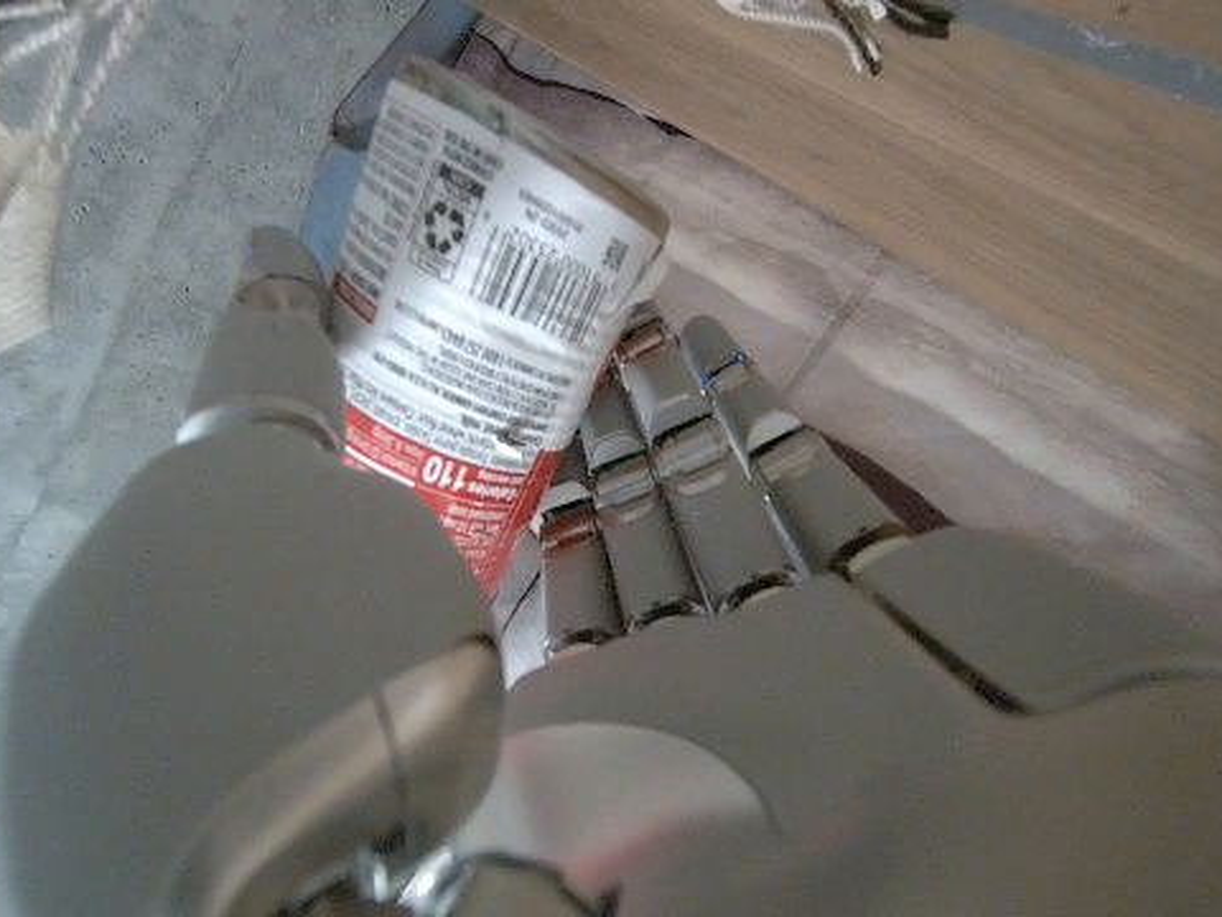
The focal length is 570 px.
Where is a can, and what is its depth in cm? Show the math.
Location: (482, 284)
Edge pixels: (336, 254), (588, 392)
Size in pixels = √((588 - 336)² + (392 - 254)²) = 287 px
Actual size ≈ 5.1 cm
Depth = focal length × actual size / size in pixels = 570 × 5.1 / 287 = 10.1 cm
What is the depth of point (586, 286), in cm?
9.8
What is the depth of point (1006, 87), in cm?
25.9
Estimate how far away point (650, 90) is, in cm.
54.8
